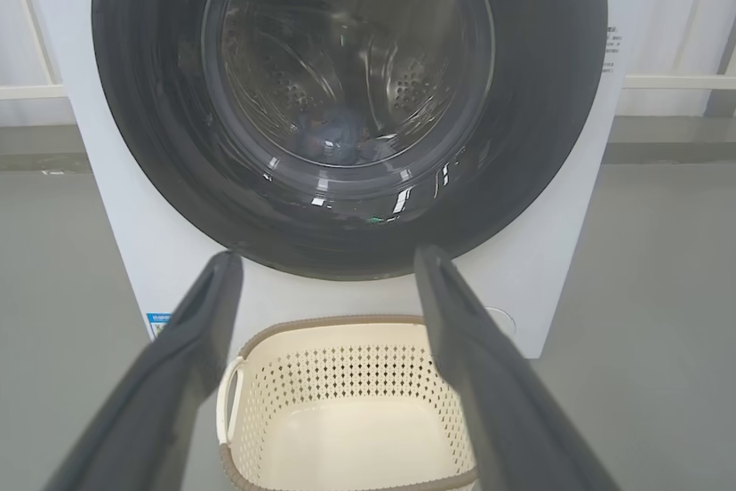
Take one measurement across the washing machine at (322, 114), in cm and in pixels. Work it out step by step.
Actual size ~ 54.9 cm
Opposite edges: (76, 114), (612, 114)
Apparent size = 612 - 76 = 536 px
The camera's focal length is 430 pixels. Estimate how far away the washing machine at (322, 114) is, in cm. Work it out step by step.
Distance from the camera = focal length * actual size / apparent size = 430 * 54.9 / 536 = 44.0 cm
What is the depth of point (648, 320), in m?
0.69
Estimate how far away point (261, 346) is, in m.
0.52
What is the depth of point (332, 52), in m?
0.46
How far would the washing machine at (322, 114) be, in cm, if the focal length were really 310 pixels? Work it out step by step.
Distance from the camera = focal length * actual size / apparent size = 310 * 54.9 / 536 = 31.8 cm
